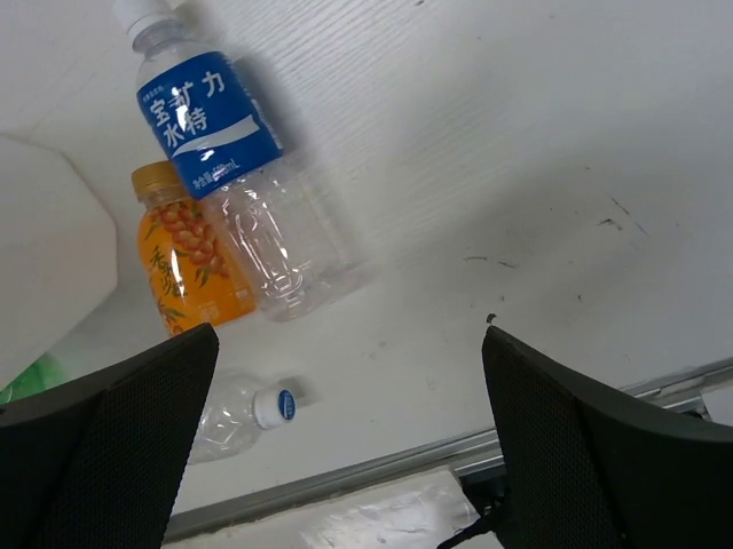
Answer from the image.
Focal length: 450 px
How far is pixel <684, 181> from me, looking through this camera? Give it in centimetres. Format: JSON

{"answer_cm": 26.7}

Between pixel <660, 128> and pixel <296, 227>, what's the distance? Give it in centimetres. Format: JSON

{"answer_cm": 23.0}

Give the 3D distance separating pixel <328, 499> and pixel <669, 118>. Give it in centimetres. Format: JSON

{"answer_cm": 42.9}

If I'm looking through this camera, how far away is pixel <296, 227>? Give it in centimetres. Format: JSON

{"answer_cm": 30.7}

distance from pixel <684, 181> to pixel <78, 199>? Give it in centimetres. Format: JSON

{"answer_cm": 41.0}

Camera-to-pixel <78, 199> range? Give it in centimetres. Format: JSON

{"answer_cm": 32.9}

